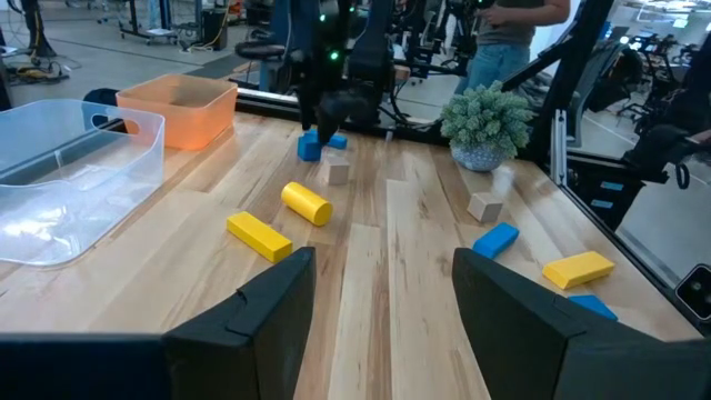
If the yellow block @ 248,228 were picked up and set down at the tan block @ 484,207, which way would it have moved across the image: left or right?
right
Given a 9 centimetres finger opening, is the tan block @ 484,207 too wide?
No.
